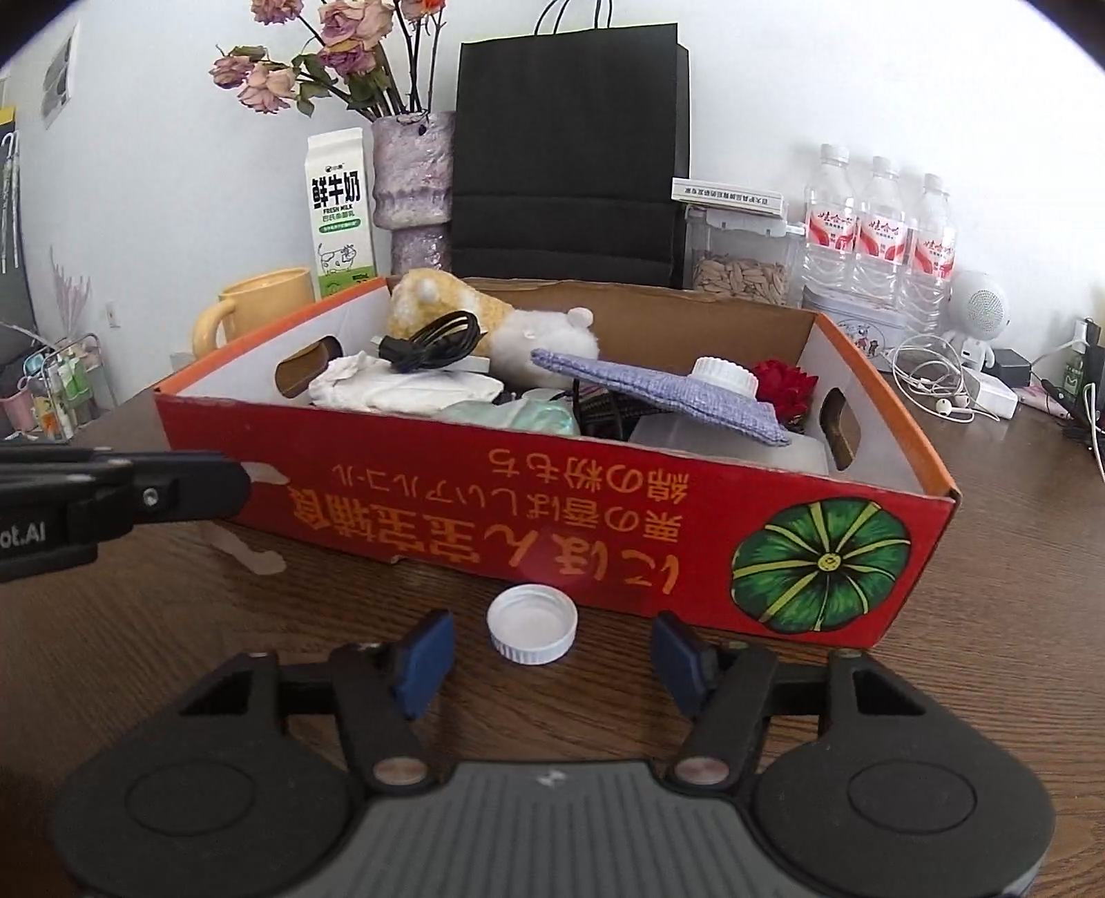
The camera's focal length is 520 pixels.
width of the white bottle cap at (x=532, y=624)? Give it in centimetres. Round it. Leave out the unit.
3

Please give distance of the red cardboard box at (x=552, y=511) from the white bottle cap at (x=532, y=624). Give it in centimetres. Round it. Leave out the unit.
4

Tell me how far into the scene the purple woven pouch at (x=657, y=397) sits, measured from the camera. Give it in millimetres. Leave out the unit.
170

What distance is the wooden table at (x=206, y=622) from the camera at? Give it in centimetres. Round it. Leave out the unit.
17

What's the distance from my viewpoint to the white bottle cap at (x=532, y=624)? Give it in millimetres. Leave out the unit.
168

